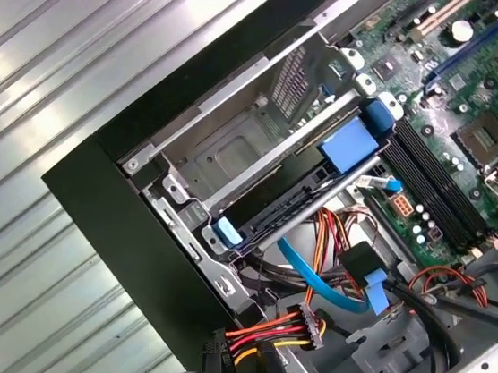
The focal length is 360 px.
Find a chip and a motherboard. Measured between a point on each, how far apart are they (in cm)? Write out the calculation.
Chip: pixel (386, 66), depth: about 33.3 cm
Motherboard: pixel (434, 53), depth: about 33.5 cm
Gap across the image: about 4.9 cm
Depth gap = 33.5 - 33.3 = 0.2 cm
Distance = sqrt(gap across the image^2 + depth gap^2) = sqrt(4.9^2 + 0.2^2) = 4.9 cm
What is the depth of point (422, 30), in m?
0.321
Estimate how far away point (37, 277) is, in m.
0.359
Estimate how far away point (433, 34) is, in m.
0.335
